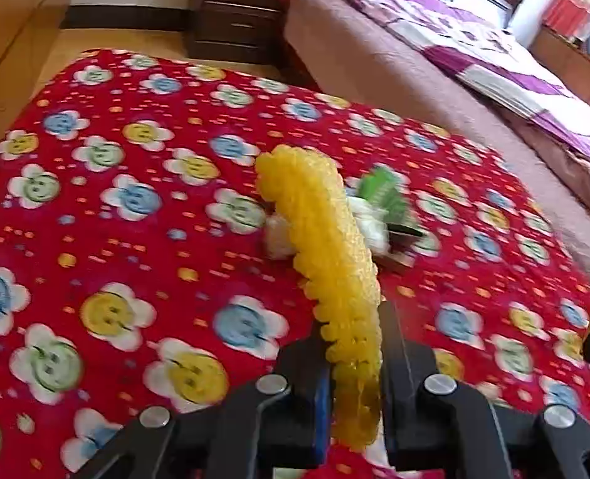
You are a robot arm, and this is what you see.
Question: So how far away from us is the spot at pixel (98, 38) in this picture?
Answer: Approx. 1486 millimetres.

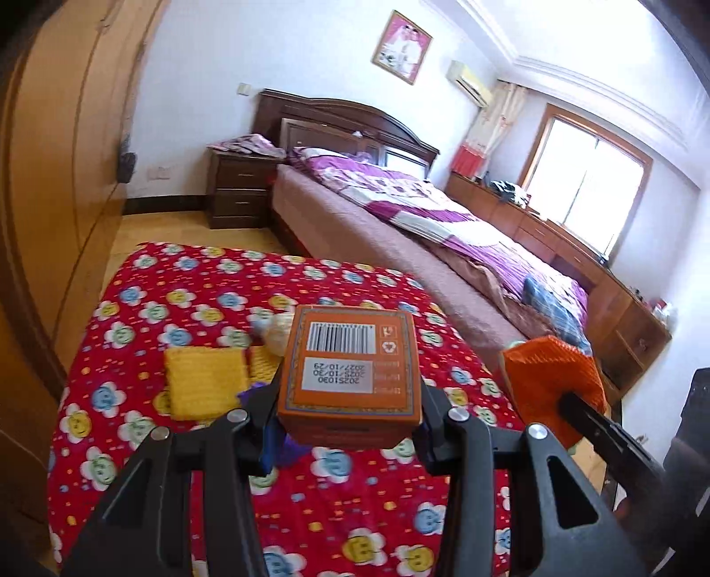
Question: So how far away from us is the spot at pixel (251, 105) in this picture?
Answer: Approx. 1514 millimetres.

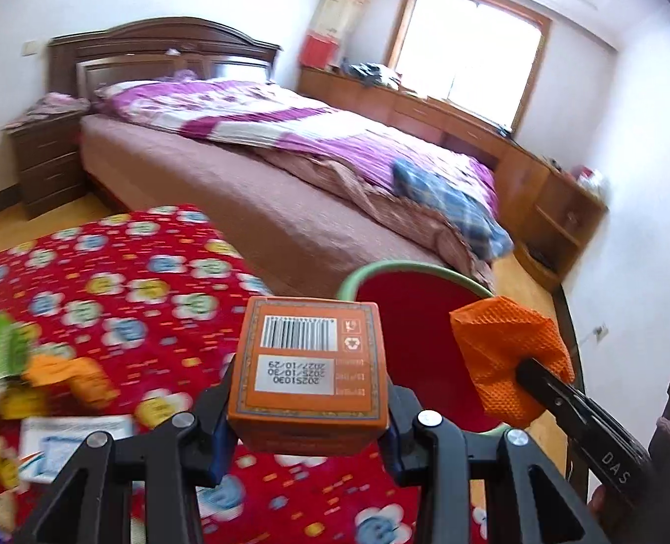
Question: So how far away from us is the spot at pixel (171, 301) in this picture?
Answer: Approx. 258 millimetres.

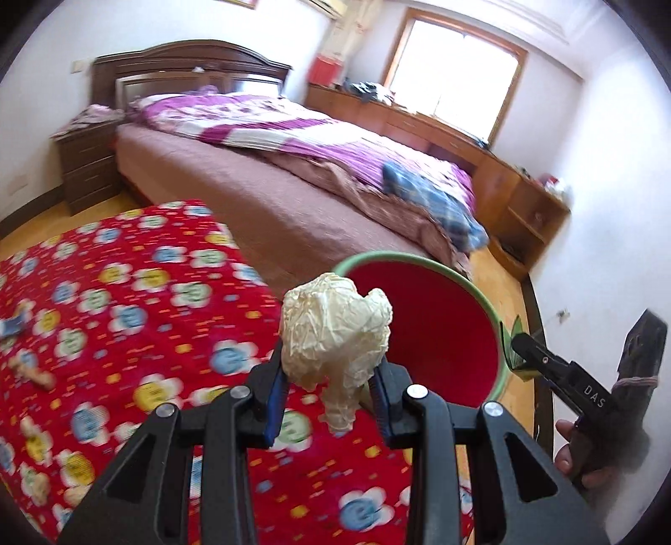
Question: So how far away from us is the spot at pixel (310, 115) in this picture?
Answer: Approx. 1865 millimetres.

